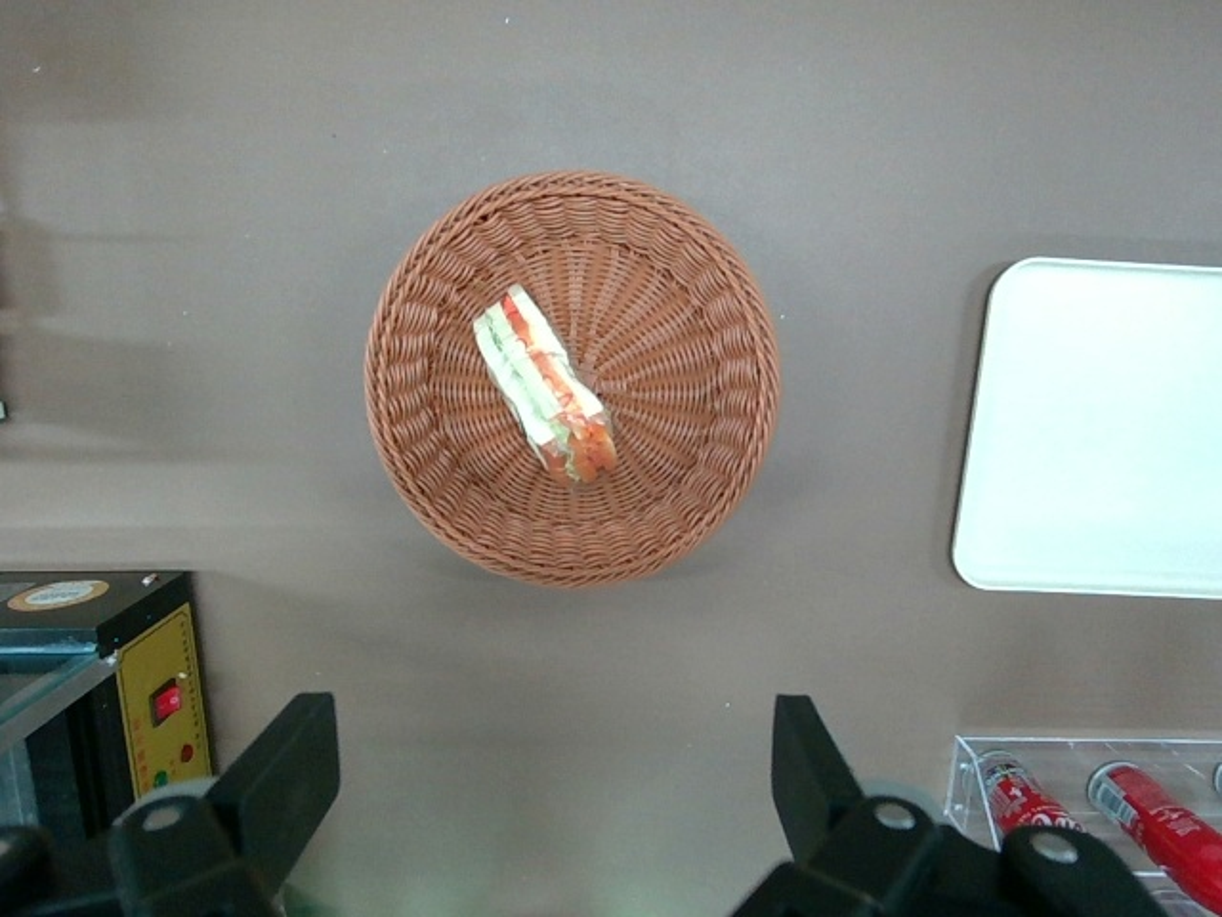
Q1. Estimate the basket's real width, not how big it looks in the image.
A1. 0.29 metres

